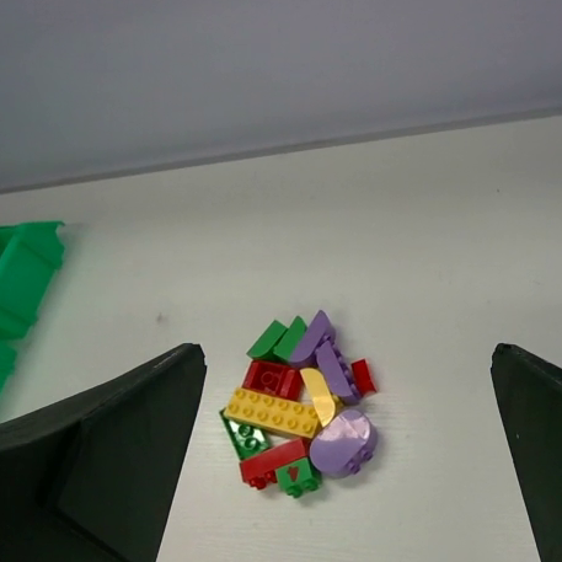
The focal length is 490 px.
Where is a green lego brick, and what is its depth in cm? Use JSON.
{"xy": [298, 478], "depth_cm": 42.5}
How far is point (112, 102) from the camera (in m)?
0.688
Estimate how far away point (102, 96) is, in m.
0.680
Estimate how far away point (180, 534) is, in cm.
45.5
